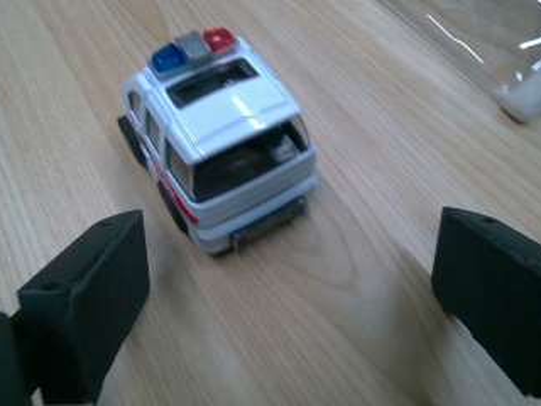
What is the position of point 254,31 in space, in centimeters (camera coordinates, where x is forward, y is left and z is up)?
(15.4, 0.7, 7.2)

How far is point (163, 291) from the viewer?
102mm

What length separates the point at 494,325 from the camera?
0.07 metres

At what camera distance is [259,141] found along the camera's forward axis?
8.8 cm

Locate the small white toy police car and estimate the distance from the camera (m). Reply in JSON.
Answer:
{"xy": [218, 139], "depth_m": 0.078}

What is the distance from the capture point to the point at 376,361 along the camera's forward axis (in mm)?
95

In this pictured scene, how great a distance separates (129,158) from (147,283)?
0.05 meters

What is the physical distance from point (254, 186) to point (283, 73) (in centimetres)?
7.1

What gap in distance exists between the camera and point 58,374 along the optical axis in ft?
0.19

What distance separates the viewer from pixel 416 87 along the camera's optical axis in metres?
0.14

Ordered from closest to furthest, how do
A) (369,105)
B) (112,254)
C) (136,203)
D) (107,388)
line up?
(112,254)
(107,388)
(136,203)
(369,105)

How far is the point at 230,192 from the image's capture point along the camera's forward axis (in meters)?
0.09

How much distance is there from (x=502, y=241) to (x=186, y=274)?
0.252ft

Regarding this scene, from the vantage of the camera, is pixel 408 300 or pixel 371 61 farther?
pixel 371 61

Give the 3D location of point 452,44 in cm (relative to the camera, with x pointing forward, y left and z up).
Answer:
(15.2, -7.4, 6.5)

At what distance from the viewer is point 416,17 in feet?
0.52

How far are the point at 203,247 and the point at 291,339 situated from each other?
33mm

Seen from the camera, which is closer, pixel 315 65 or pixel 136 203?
pixel 136 203
